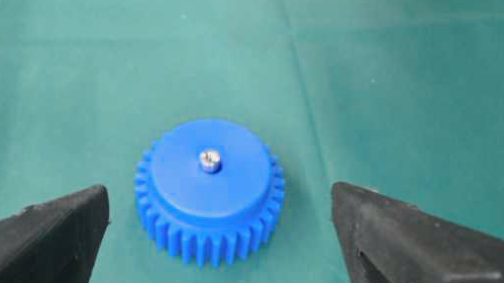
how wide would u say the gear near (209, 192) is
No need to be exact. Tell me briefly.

Looks like 0.09 m.

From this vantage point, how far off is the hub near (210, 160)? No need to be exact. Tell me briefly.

Depth: 0.39 m.

